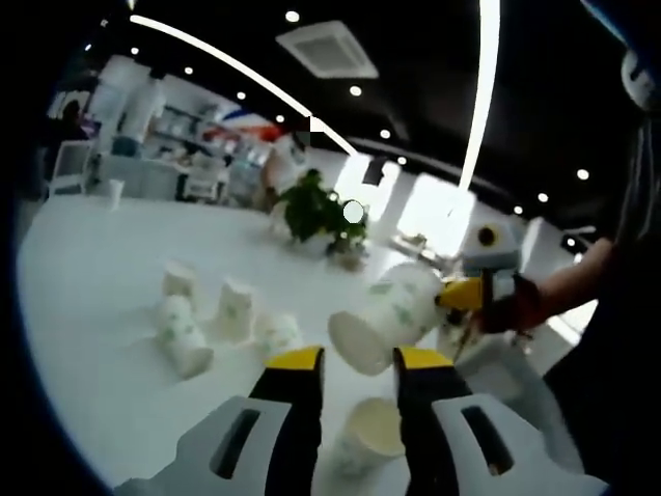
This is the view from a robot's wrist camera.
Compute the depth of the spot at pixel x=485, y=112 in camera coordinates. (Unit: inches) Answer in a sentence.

In camera coordinates, the spot at pixel x=485, y=112 has a depth of 67.4 inches.

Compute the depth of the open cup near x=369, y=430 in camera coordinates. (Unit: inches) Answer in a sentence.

In camera coordinates, the open cup near x=369, y=430 has a depth of 5.8 inches.

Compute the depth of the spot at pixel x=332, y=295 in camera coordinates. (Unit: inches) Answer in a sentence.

In camera coordinates, the spot at pixel x=332, y=295 has a depth of 24.1 inches.

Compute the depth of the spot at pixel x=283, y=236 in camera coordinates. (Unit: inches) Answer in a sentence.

In camera coordinates, the spot at pixel x=283, y=236 has a depth of 40.3 inches.

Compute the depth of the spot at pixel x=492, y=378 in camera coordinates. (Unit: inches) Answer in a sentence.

In camera coordinates, the spot at pixel x=492, y=378 has a depth of 9.6 inches.

